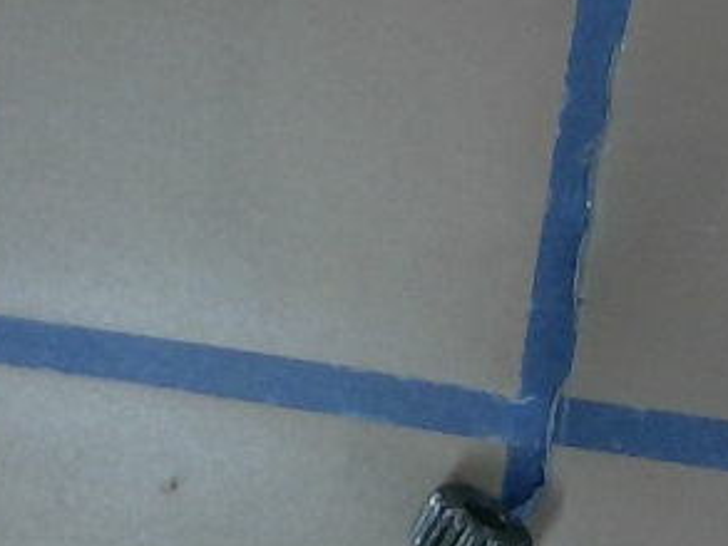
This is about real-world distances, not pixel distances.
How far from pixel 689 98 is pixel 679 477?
0.244 feet

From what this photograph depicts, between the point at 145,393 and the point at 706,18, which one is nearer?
the point at 706,18

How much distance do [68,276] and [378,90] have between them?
0.07 m

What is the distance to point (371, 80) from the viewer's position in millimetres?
221

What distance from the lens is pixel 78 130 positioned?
230 millimetres

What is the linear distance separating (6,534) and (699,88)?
0.543ft

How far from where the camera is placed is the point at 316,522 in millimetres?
236

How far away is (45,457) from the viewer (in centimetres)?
24.1

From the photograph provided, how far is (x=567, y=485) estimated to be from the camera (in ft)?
0.75

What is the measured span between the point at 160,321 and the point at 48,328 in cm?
2.3

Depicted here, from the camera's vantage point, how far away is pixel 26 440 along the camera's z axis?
241mm

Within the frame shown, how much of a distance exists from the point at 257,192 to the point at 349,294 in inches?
1.06

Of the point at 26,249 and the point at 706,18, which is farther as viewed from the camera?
the point at 26,249

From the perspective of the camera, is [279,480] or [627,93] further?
[279,480]

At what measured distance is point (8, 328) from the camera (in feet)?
0.78

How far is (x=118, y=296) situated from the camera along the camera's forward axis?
23.4 centimetres

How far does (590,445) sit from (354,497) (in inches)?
1.90

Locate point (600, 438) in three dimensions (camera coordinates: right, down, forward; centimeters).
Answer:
(4.6, 3.3, 22.6)

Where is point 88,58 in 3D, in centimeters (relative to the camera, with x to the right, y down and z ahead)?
(-5.4, -4.2, 22.8)

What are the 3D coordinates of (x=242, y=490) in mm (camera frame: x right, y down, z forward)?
(-24, 44, 237)

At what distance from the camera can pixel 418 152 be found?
0.22 metres
